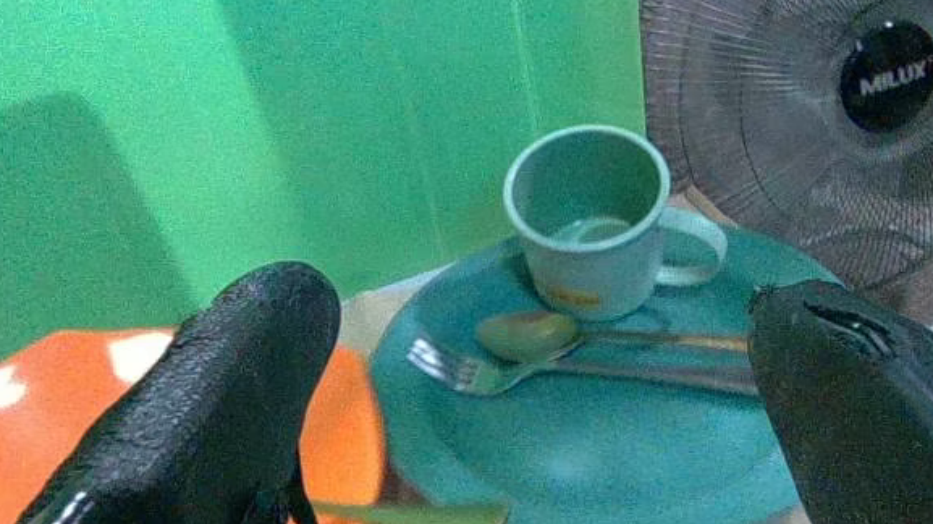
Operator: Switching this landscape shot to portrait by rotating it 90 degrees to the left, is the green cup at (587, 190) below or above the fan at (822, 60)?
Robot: below
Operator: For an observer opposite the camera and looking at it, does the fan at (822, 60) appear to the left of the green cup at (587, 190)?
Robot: yes
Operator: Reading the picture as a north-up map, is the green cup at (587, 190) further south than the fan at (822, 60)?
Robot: yes
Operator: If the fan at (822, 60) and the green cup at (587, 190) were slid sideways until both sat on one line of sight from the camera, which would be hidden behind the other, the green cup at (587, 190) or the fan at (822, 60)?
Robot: the fan
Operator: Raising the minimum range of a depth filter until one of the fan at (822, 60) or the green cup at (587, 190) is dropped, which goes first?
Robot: the green cup
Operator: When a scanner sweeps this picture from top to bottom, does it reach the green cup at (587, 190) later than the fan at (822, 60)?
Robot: yes
